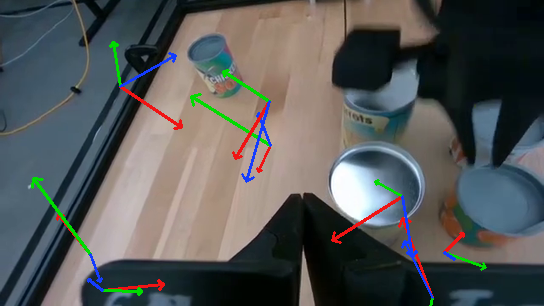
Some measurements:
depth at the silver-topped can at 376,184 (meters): 0.20
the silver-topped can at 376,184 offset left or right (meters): 0.07 to the right
